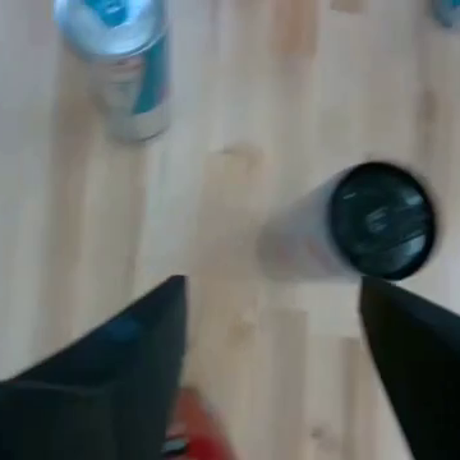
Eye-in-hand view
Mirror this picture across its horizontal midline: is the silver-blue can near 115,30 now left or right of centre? left
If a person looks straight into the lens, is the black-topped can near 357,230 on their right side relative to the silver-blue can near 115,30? no
